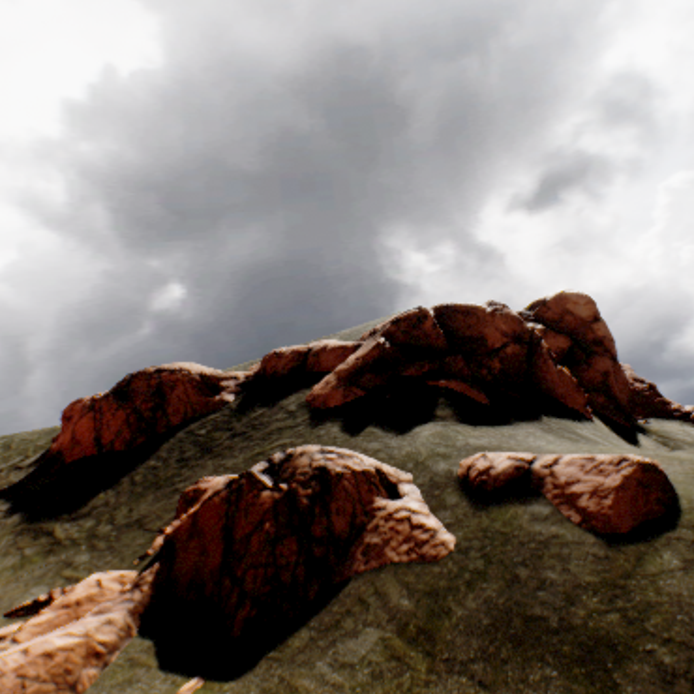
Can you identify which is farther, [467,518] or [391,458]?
[391,458]

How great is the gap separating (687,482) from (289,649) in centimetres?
1009

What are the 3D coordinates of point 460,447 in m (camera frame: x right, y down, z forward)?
(3.39, 2.87, 17.73)

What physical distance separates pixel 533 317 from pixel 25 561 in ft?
85.9

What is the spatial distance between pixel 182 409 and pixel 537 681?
19.6m

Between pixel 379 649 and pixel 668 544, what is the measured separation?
19.5ft

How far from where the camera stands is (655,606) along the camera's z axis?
1070 centimetres

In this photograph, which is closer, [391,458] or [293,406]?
[391,458]

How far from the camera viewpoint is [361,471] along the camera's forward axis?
52.6 feet

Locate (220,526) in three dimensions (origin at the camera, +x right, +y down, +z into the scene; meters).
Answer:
(-2.93, 4.25, 15.76)

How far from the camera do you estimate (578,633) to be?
10704 mm

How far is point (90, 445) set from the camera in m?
27.1

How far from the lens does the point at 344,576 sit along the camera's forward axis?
549 inches

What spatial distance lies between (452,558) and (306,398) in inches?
453

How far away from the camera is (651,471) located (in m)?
13.6

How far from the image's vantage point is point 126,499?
21.8 m

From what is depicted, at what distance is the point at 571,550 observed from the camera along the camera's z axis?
12.6 m

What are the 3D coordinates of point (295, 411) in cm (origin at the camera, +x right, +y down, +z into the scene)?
(-176, 233, 2332)

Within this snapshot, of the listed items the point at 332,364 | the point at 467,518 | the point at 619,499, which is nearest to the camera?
the point at 619,499

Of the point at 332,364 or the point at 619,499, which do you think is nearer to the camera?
the point at 619,499

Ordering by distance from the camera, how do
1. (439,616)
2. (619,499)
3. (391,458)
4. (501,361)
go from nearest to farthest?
(439,616) → (619,499) → (391,458) → (501,361)

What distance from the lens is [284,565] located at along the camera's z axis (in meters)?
14.0

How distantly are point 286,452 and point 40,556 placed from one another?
8.02 m
